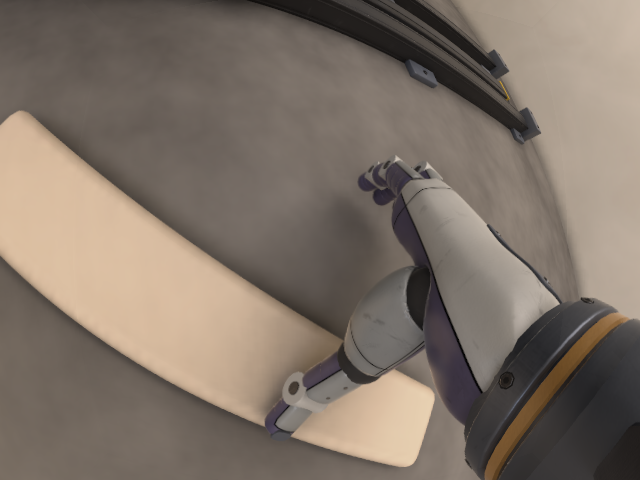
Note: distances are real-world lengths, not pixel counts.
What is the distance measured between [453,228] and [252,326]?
4.38 inches

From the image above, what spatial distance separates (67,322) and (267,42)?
282 millimetres

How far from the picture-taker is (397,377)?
0.202m

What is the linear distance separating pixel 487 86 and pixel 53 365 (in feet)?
2.363

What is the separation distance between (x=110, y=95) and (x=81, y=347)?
15.9cm

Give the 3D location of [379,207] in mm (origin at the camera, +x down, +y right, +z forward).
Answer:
(-29, 52, 272)

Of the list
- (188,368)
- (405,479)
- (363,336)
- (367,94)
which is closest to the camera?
(363,336)

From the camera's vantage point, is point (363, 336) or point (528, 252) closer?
point (363, 336)

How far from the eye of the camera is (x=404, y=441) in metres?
0.188

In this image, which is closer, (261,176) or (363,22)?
(261,176)

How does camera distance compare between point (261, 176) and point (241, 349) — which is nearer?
point (241, 349)

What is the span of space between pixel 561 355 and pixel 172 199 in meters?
0.193

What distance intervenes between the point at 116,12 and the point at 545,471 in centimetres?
34.5

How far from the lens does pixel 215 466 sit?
13.9 centimetres

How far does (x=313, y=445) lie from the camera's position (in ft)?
0.574

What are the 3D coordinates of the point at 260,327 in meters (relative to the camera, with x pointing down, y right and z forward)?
(0.046, -0.031, 0.160)

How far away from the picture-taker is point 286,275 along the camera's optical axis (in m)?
0.203

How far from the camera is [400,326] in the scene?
0.096 metres

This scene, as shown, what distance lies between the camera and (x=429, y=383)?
0.247 meters

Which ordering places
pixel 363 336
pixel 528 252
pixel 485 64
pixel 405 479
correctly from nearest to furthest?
pixel 363 336
pixel 405 479
pixel 528 252
pixel 485 64

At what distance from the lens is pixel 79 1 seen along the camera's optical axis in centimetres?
15.7

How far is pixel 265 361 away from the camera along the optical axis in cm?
15.6

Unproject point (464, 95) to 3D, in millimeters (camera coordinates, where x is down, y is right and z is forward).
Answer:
(-267, 267, 497)
